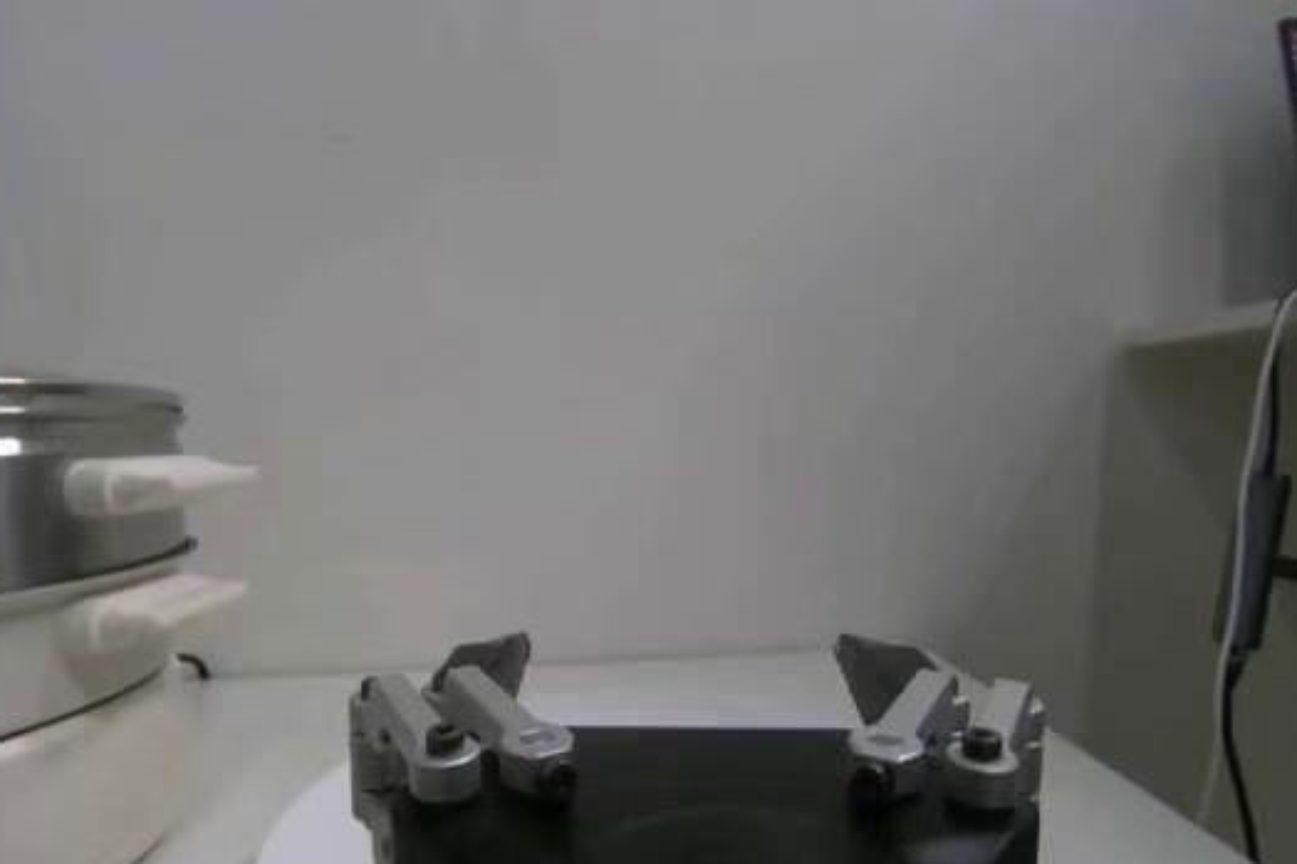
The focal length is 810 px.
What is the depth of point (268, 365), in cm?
69.2
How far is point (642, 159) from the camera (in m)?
0.704
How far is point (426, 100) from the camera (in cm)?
68.8
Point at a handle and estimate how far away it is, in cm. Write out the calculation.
Location: (134, 486)
Endpoints: (65, 489), (252, 480)
Apparent size = sqrt((252 - 65)**2 + (489 - 480)**2) = 187 px
Real size ~ 8.7 cm
Depth = focal length * real size / apparent size = 810 * 8.7 / 187 = 37.7 cm
